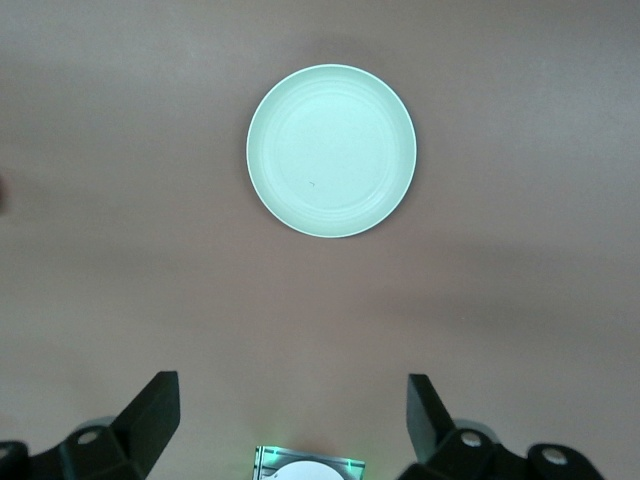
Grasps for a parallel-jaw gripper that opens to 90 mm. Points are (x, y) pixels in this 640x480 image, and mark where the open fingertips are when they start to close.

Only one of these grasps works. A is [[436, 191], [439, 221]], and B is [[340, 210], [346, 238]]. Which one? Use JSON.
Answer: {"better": "B", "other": "misses"}

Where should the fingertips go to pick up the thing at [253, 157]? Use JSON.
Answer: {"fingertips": [[248, 191], [280, 176]]}

